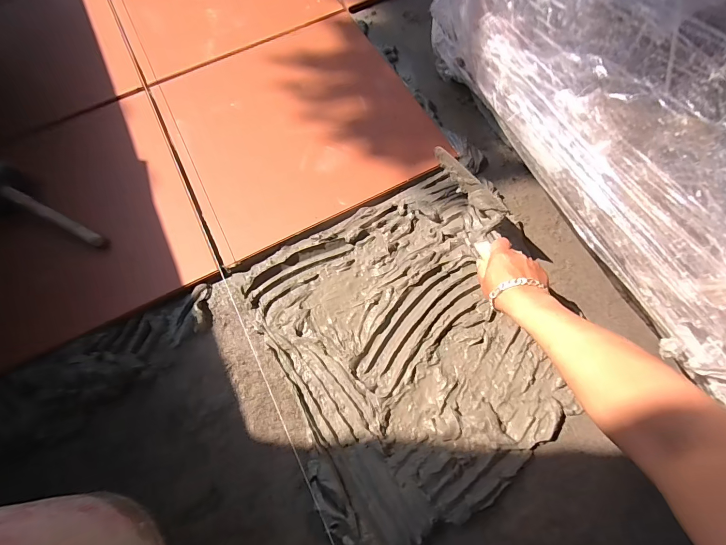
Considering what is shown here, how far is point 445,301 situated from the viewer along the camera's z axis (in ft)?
2.064

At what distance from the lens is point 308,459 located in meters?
0.553

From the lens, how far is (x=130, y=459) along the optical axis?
556 mm

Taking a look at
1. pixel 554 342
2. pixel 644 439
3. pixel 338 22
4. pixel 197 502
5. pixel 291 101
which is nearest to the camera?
pixel 644 439

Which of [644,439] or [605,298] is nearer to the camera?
[644,439]

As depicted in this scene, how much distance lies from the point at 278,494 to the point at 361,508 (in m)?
0.126

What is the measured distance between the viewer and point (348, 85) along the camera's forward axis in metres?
0.808

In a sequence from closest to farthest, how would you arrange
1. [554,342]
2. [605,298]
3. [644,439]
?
[644,439] < [554,342] < [605,298]

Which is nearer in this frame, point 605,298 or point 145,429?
point 145,429

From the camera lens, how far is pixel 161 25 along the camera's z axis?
90.1 centimetres

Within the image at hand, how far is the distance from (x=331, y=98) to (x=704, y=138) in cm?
65.8

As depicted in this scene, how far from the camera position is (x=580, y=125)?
0.425 meters

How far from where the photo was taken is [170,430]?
569 mm

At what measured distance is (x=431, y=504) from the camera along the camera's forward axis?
0.507 meters

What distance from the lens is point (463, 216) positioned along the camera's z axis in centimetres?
68.8

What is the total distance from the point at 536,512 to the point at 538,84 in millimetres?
583

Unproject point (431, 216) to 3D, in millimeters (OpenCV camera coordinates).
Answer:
(126, -104, 676)

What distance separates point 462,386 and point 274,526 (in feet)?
1.139

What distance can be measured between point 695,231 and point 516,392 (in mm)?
327

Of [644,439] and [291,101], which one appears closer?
[644,439]

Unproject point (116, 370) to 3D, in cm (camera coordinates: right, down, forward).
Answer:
(-39.4, 15.7, 57.8)

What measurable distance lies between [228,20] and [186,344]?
31.57 inches

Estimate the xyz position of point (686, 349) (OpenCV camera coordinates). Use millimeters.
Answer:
(365, 87, 410)
